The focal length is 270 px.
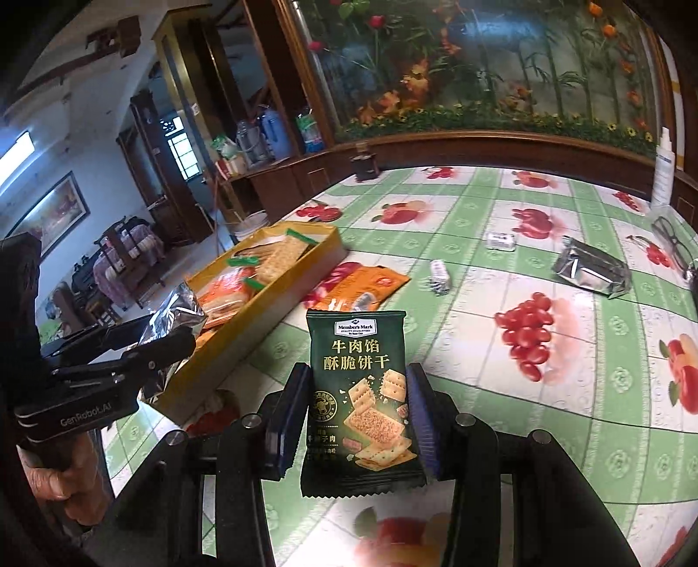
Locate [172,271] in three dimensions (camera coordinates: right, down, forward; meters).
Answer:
(-2.337, -0.374, 2.828)

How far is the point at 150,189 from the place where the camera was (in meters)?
3.235

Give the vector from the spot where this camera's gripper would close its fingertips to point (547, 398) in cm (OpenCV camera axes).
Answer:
(13.0, 3.1, 1.2)

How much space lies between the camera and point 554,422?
12.7 cm

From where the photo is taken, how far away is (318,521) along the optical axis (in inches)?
4.91

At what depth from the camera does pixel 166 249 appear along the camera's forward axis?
336.8 cm

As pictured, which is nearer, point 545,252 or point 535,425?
point 535,425

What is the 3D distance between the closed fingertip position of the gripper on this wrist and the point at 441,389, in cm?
8.1

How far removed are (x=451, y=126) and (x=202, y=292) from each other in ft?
3.958

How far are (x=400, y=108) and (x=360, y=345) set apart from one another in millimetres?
1318

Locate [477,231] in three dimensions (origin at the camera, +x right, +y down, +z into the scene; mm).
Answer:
(155, -88, 312)

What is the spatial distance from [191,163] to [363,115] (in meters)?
4.357

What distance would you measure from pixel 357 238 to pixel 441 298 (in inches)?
6.83

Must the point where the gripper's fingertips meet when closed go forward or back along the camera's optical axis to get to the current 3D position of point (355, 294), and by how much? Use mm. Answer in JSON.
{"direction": "forward", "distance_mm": 130}

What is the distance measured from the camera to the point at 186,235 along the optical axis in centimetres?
323.4

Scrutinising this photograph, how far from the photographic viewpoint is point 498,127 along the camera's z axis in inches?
34.31

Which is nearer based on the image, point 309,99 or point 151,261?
point 309,99

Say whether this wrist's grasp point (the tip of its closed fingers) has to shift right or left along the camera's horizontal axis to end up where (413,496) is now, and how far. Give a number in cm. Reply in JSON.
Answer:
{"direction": "right", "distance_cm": 3.3}

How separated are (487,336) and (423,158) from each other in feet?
3.849

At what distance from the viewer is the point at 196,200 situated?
3.180 metres

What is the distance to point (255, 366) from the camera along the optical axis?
241 millimetres

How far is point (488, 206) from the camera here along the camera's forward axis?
14.03 inches

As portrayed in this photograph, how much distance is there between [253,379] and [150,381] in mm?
104

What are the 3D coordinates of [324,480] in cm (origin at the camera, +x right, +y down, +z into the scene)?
(-1.3, 7.4, 9.2)

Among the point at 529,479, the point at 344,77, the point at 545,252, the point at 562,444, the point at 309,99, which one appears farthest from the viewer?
the point at 309,99

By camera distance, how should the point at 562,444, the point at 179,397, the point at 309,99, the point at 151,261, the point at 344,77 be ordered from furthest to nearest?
the point at 151,261 → the point at 309,99 → the point at 344,77 → the point at 179,397 → the point at 562,444

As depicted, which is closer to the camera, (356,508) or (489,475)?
(489,475)
